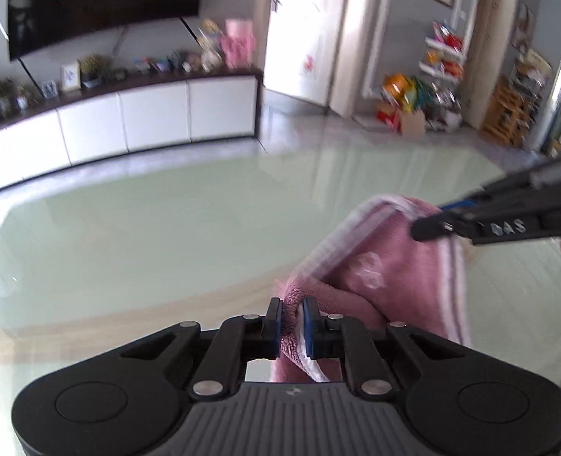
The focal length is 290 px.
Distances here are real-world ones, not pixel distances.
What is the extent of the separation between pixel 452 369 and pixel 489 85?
12.385 ft

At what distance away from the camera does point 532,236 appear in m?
0.10

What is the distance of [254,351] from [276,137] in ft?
5.98

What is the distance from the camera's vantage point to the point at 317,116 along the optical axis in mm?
2216

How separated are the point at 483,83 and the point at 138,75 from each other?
3486 millimetres

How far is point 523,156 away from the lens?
2532 millimetres

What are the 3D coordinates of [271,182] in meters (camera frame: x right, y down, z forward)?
(-0.015, -0.078, 0.494)

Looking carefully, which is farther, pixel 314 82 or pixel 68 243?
pixel 314 82

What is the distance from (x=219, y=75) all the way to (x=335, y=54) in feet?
3.91

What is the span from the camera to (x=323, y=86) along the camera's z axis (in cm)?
221.0

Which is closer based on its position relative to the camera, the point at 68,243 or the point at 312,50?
the point at 68,243

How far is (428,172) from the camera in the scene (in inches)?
23.75

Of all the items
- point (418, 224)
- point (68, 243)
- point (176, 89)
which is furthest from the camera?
point (176, 89)

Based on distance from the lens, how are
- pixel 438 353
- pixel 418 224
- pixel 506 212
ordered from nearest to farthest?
1. pixel 438 353
2. pixel 506 212
3. pixel 418 224

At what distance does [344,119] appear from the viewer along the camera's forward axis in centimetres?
218.3

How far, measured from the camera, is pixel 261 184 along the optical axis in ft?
1.60

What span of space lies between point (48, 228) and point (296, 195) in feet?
1.39

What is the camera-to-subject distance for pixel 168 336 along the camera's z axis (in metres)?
0.09

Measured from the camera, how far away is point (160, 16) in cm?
115.0

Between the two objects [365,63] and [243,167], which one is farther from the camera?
[365,63]

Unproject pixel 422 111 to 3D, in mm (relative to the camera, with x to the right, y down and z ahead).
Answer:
(1172, -995, 2082)

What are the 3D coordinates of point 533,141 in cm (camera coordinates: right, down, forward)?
(341.7, -124.6, 269.1)

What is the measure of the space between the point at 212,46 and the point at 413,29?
161.8 centimetres
